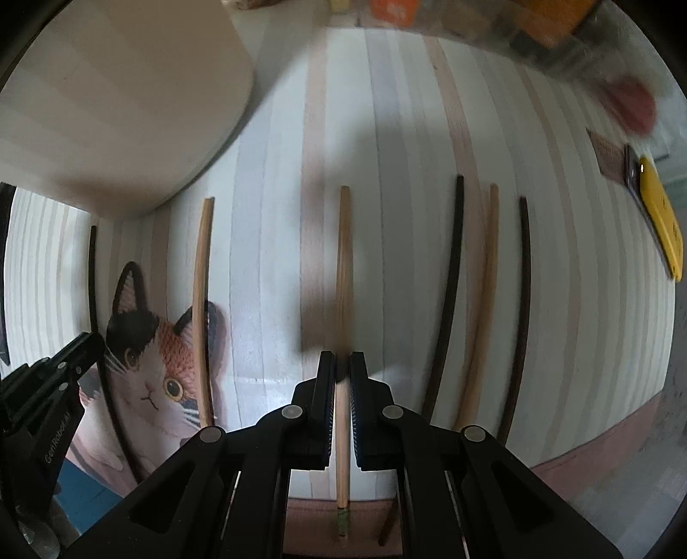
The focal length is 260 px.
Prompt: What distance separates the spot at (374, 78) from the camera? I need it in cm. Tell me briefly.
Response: Around 12.1 centimeters.

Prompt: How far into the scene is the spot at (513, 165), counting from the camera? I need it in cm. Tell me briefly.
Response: Approximately 12.3 centimeters.

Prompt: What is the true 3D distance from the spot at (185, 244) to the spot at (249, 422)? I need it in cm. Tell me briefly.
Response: Straight line: 10.8 centimeters.

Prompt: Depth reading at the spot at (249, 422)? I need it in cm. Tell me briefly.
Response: 13.2 centimeters, roughly.

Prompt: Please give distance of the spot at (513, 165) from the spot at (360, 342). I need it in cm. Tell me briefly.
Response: About 14.1 centimeters, straight-line.

